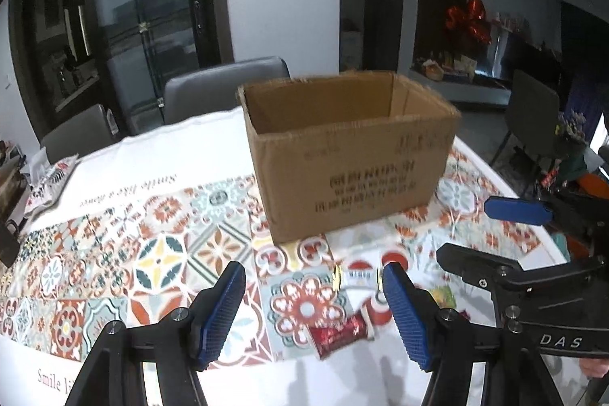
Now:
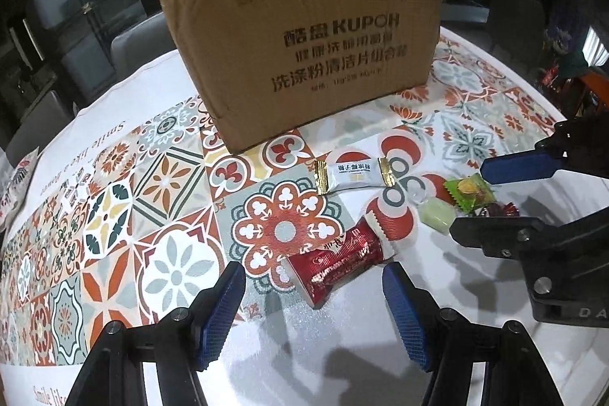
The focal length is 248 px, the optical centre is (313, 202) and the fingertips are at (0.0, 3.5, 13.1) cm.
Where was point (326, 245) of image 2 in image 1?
[333, 323]
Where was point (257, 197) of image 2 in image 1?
[291, 282]
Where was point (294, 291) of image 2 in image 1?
[309, 348]
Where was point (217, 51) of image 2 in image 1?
[285, 186]
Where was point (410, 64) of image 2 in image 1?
[417, 192]
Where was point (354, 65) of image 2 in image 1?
[374, 197]
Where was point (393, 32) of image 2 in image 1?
[408, 174]
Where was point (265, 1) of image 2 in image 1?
[323, 156]
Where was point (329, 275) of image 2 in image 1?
[333, 342]
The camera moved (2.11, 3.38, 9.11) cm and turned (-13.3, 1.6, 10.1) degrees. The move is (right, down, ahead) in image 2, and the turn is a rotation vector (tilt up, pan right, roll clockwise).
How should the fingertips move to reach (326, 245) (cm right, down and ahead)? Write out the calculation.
In image 1: (333, 323)
Lens distortion: too large to triangulate
Depth by eye: about 14.3 cm
Right of the camera = (x - centre x) * depth / focal length = (326 - 313) * 14.3 / 248 = 0.7 cm
Down from the camera = (y - centre y) * depth / focal length = (245 - 202) * 14.3 / 248 = 2.5 cm
From the fingertips = (right, down, depth) - fingertips = (0.7, 2.5, 14.3) - (0.0, 3.5, 13.1) = (0.7, -1.0, 1.2) cm
Between the fingers? maybe
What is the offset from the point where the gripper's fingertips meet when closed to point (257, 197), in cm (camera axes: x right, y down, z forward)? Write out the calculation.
In image 1: (291, 282)
Lens distortion: small
With the camera's turn undone = (291, 282) rotated by (13.3, -1.6, -10.1) degrees = (294, 225)
Disparity in x = 294 - 257 = 37 px
Pixels from centre = 294 - 313 = -19 px
Depth = (focal length * move right - pixels from centre * move ahead) / disparity = (248 * 2.11 - (-19) * 9.11) / 37 = (523.28 - (-173.09)) / 37 = 696.37 / 37 = 18.8 cm
Right of the camera = (x - centre x) * depth / focal length = (257 - 313) * 18.8 / 248 = -4.2 cm
Down from the camera = (y - centre y) * depth / focal length = (197 - 202) * 18.8 / 248 = -0.4 cm
From the fingertips = (right, down, depth) - fingertips = (-4.2, -0.4, 18.8) - (0.0, 3.5, 13.1) = (-4.2, -3.9, 5.7) cm
Between the fingers? no
